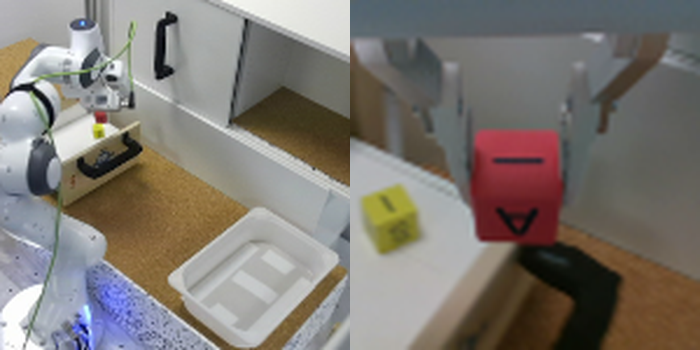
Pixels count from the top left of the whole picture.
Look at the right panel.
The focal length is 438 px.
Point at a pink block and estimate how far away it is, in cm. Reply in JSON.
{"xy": [518, 193], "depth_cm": 18.2}
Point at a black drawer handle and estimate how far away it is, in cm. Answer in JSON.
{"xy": [576, 276], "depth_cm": 31.7}
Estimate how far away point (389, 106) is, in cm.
51.7
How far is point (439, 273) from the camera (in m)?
0.35
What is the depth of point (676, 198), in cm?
45.3
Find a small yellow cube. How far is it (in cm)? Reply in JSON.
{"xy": [385, 218], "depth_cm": 34.1}
